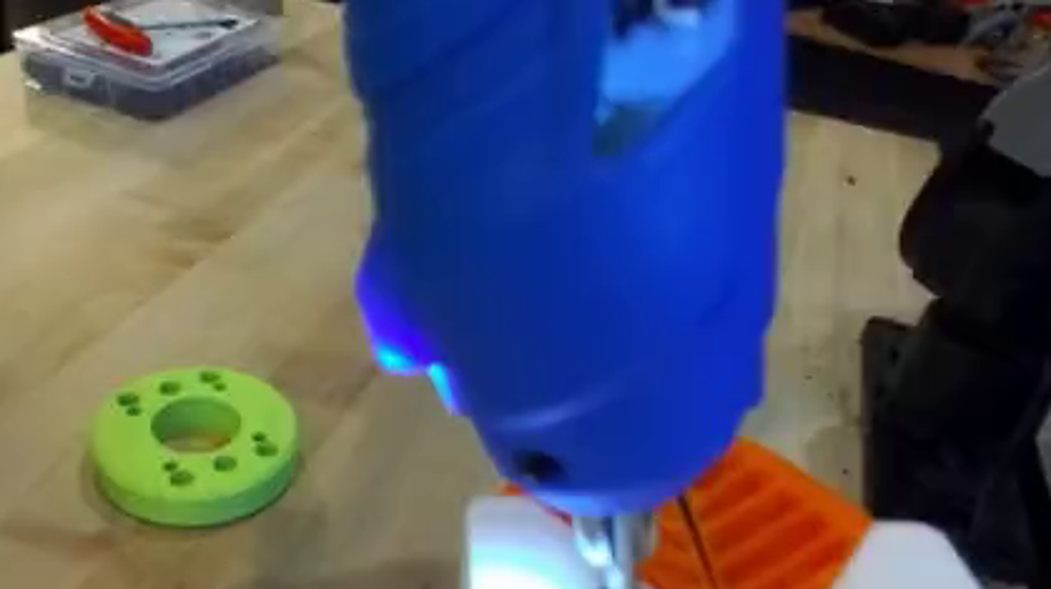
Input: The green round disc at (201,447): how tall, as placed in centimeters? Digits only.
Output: 2
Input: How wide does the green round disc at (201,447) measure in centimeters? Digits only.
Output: 8
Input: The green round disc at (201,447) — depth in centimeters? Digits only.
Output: 41
